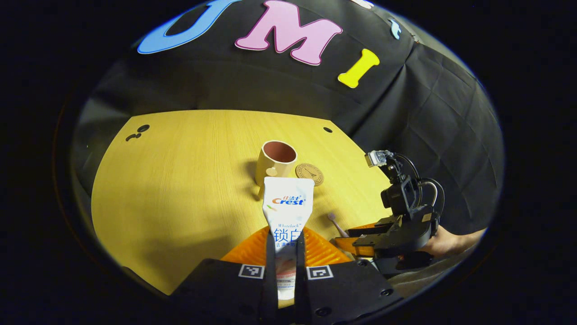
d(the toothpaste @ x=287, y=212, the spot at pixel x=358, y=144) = 1014 millimeters.
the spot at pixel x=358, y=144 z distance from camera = 957 millimeters.
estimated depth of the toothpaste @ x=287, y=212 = 116 millimeters.
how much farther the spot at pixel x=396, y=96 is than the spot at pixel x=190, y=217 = 434 millimeters.
